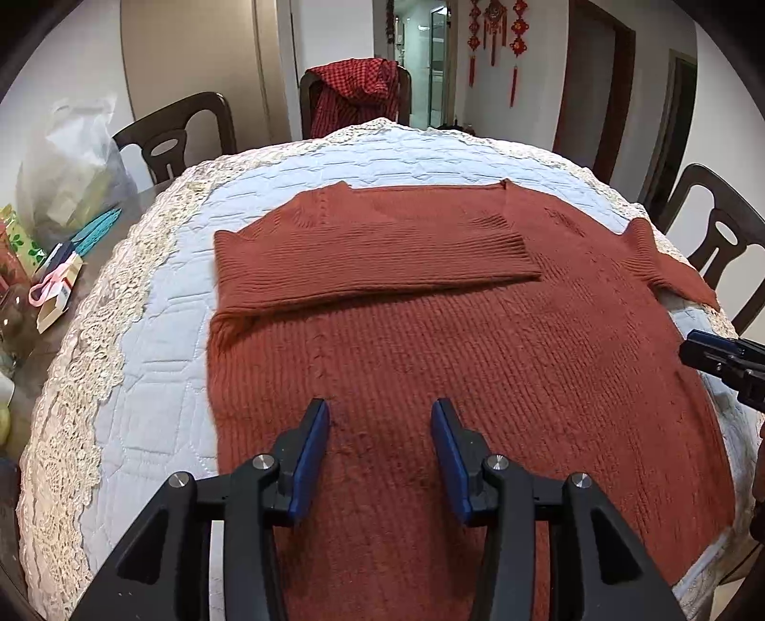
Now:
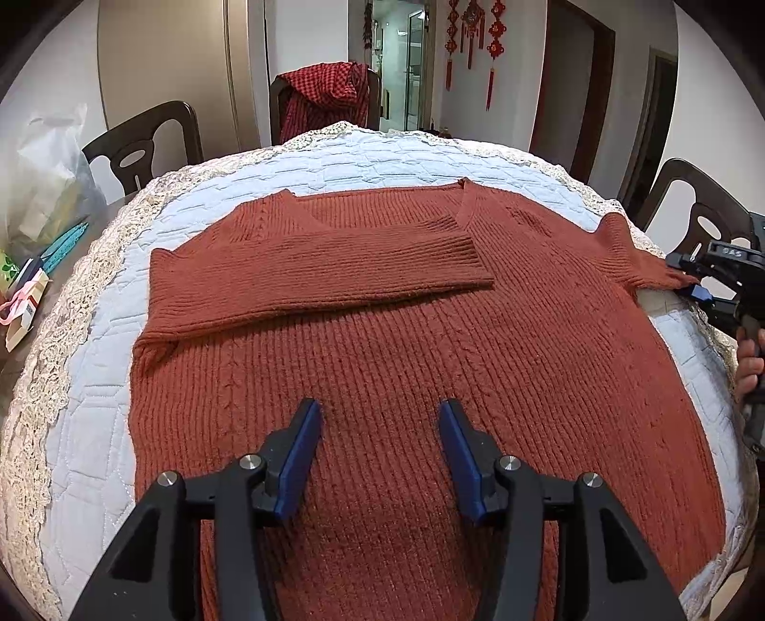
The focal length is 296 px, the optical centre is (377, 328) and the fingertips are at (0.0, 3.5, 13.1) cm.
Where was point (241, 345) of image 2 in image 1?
[327, 320]
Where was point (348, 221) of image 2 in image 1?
[406, 214]
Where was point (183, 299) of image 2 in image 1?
[260, 278]
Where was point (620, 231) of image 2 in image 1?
[645, 234]
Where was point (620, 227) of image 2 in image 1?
[645, 231]
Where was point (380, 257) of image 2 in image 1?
[445, 248]
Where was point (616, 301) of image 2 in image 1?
[641, 297]
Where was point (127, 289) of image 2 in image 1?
[184, 269]
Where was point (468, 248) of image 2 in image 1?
[518, 244]
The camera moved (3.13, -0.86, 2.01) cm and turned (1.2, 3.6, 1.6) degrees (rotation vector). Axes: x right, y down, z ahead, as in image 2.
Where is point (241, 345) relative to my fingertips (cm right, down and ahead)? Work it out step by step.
Match in image 1: (327, 320)
Lens distortion: too large to triangulate
Estimated depth ≈ 13.7 cm
Right of the camera ≈ -6.8 cm
Down from the camera ≈ 0.8 cm
From the fingertips = (right, down, depth) − fingertips = (-6.8, 0.8, 13.7) − (0.0, 3.5, 13.1) = (-6.8, -2.7, 0.6) cm
Is that point where the fingertips would close? no
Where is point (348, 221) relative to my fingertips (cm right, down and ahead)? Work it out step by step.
Match in image 1: (406, 214)
Lens distortion: too large to triangulate
Estimated depth ≈ 22.2 cm
Right of the camera ≈ -2.3 cm
Down from the camera ≈ -8.5 cm
From the fingertips = (right, down, depth) − fingertips = (-2.3, -8.5, 22.2) − (0.0, 3.5, 13.1) = (-2.3, -12.0, 9.1) cm
Is that point where the fingertips would close? no
